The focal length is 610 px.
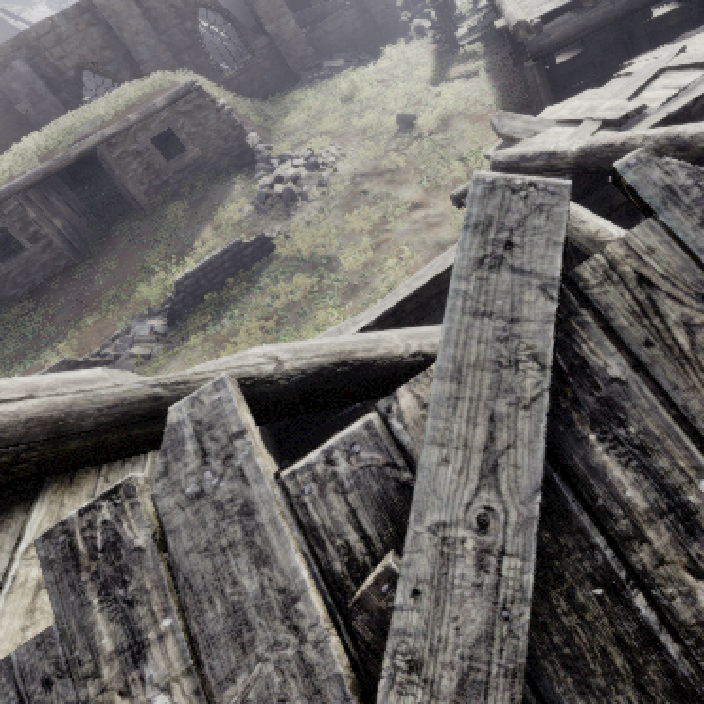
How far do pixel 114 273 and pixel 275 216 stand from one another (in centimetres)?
523

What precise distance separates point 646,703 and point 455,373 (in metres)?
1.01

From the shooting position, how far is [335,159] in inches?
678

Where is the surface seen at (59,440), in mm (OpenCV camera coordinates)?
(-1229, 343, 2965)

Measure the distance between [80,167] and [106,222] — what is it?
722 centimetres

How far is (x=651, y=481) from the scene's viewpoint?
1.76m

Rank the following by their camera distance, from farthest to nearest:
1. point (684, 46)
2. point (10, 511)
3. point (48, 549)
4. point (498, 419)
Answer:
1. point (684, 46)
2. point (10, 511)
3. point (48, 549)
4. point (498, 419)

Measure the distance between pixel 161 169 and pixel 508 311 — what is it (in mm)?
19481

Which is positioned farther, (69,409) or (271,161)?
(271,161)

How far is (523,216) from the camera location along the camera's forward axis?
2.08 metres

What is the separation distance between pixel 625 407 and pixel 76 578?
6.09 feet

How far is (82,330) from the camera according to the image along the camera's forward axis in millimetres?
17506

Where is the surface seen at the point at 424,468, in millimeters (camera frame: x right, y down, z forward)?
(235, 340, 1905)

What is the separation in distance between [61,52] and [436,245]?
19.6m

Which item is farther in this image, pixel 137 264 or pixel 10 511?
pixel 137 264

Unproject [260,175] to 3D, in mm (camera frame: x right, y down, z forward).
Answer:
(-2668, -5395, 18247)

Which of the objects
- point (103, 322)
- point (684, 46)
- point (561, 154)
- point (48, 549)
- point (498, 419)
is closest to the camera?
point (498, 419)

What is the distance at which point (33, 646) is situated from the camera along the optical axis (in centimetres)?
230

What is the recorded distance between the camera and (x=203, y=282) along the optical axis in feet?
52.0

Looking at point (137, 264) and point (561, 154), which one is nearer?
point (561, 154)

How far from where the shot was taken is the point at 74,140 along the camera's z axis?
19151 mm

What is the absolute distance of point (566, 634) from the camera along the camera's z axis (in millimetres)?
1748

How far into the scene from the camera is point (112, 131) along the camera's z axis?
1880 centimetres
